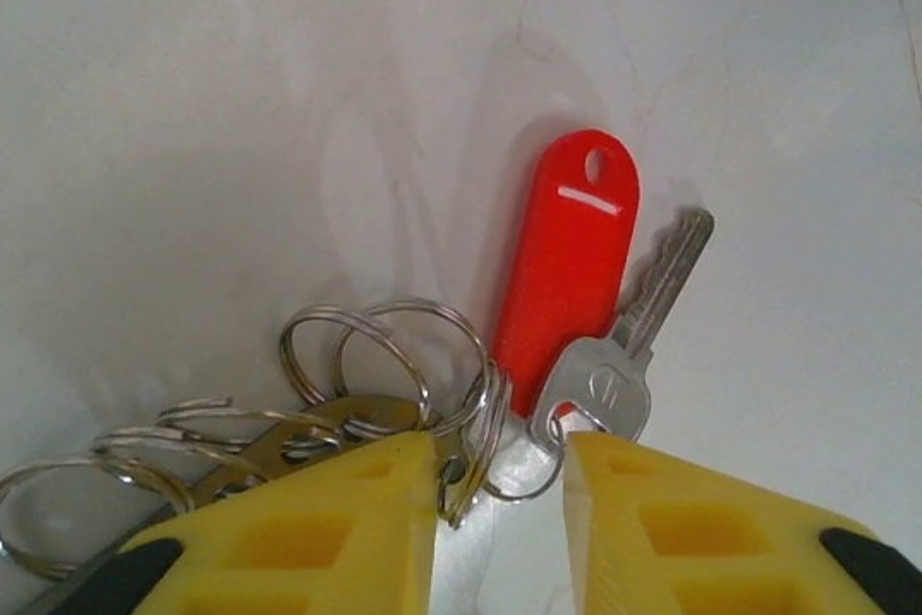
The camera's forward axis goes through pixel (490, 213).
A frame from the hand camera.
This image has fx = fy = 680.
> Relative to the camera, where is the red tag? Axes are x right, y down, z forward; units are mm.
(15, -2, 110)
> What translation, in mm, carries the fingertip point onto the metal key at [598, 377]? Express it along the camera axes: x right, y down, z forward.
(17, -7, 20)
